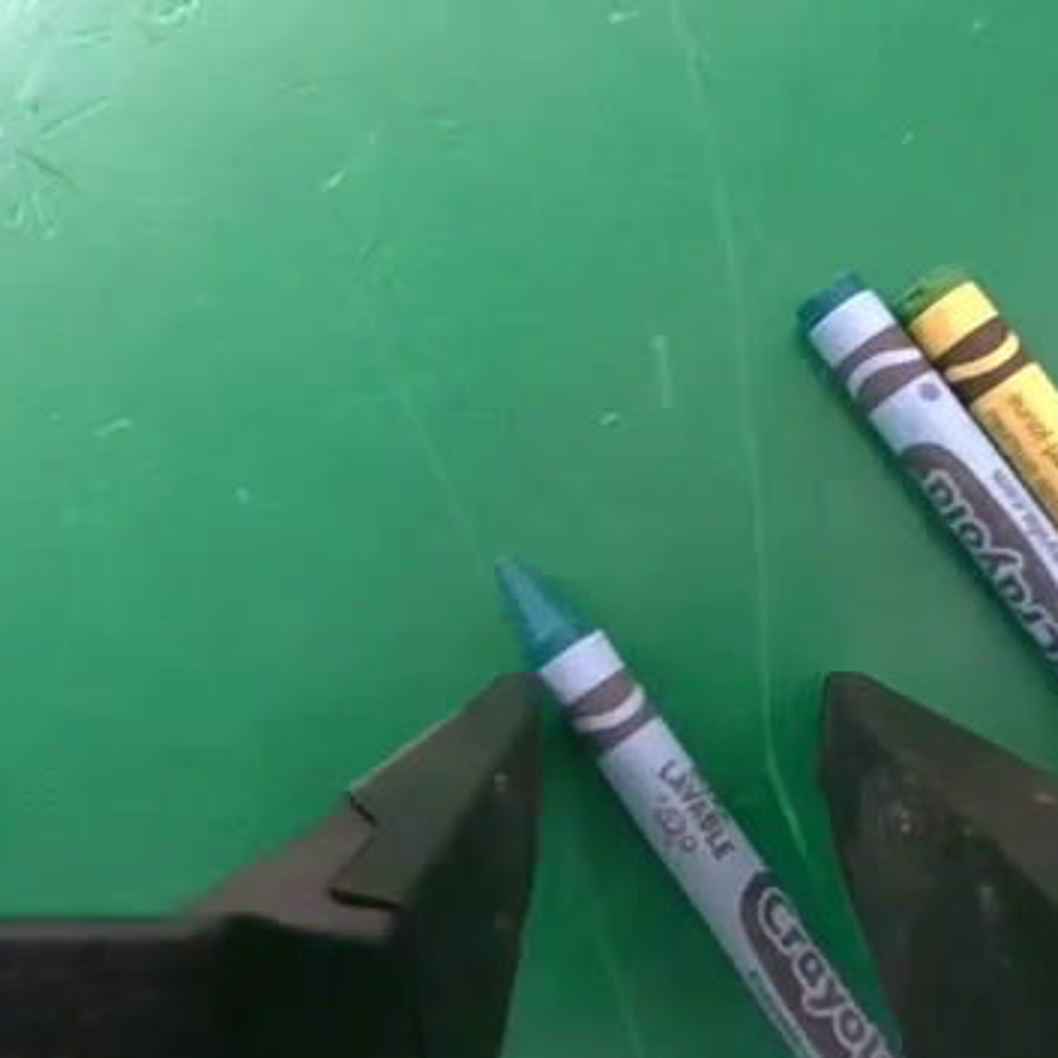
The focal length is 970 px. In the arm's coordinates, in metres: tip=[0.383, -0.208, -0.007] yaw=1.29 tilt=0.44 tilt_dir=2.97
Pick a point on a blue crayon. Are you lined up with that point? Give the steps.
Blue crayon: at (678, 825)
Where the gripper would land: (688, 717)
Gap right in the image ≈ -0.002 m
Gap up in the image ≈ -0.010 m
Image right, in the arm's axes = (cos(yaw), sin(yaw)) = (cos(1.29), sin(1.29)) = (0.277, 0.961)
Image up, in the arm's axes = (-sin(yaw), cos(yaw)) = (-0.961, 0.277)
Move = gap right · image right + gap up · image up = -0.002 · (0.277, 0.961) + (-0.010) · (-0.961, 0.277) = (0.009, -0.005) m
New position = tip + move = (0.383, -0.208) + (0.009, -0.005) = (0.392, -0.213) m
Distance to move = √(0.009² + (-0.005)²) = 0.010 m
Lined up (within 0.02 m)? 0.010 < 0.02, so yes
